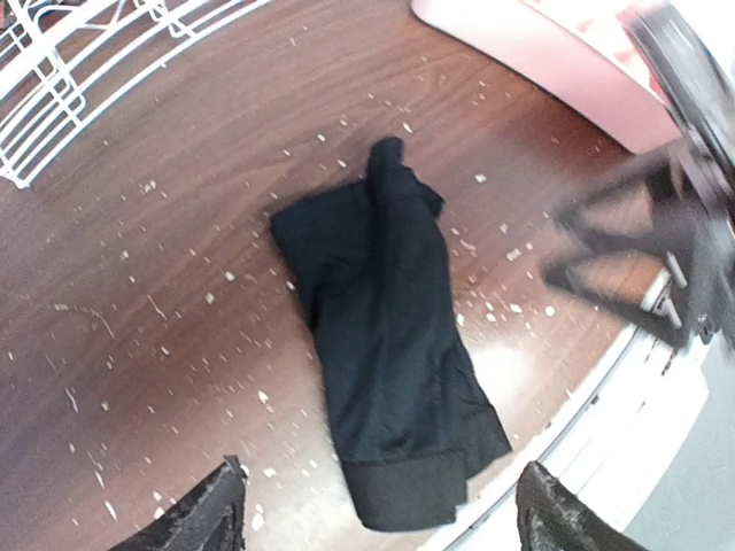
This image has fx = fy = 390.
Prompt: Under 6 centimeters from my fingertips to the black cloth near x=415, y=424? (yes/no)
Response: no

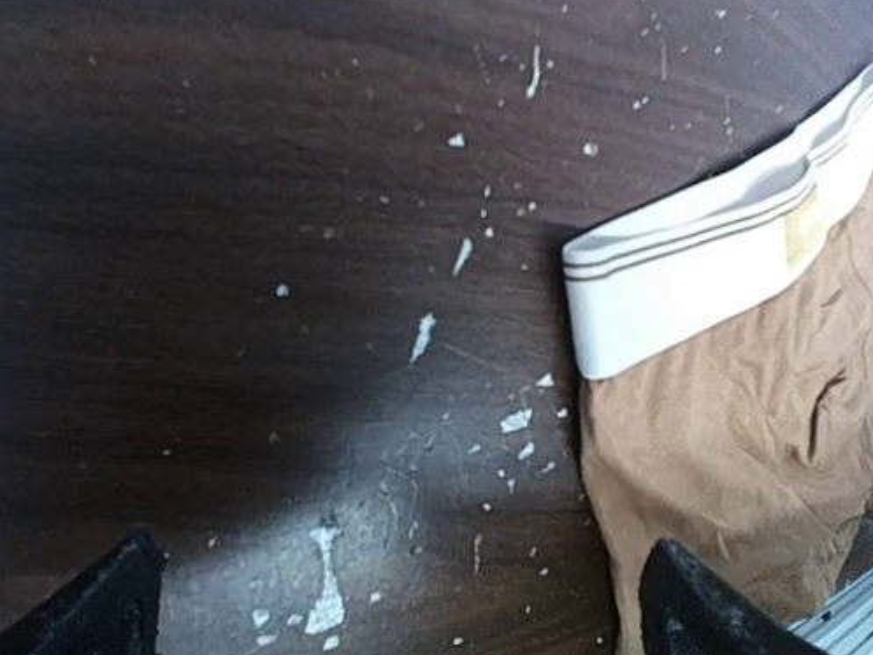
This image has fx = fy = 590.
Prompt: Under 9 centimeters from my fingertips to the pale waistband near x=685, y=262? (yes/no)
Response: no

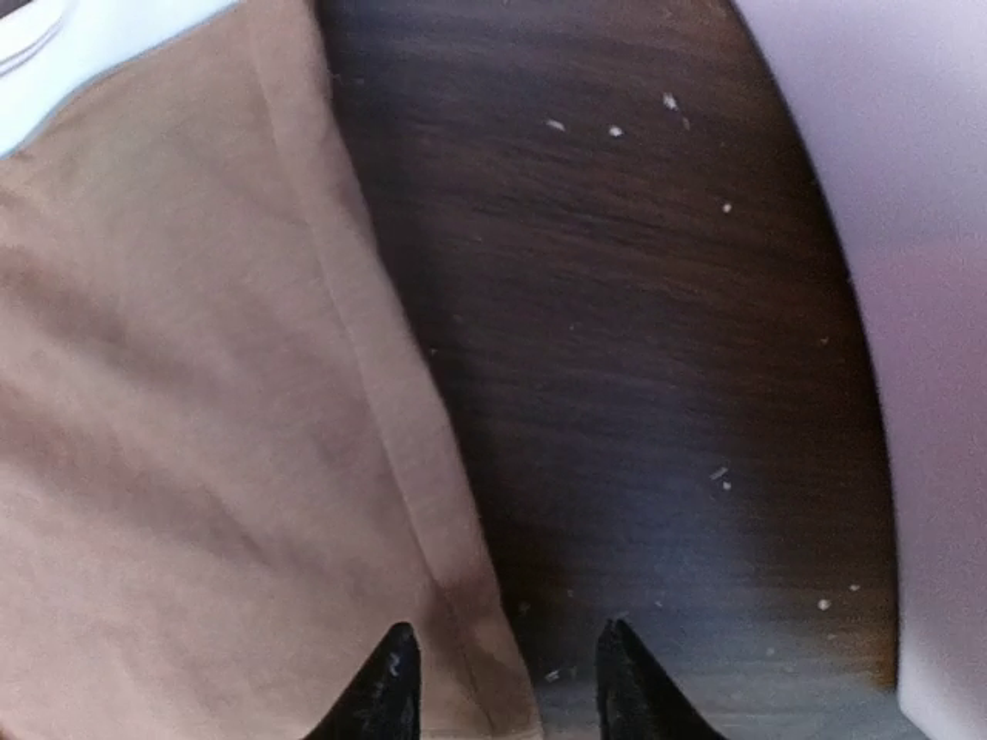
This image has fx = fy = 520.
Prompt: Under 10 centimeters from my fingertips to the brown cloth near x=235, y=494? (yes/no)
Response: yes

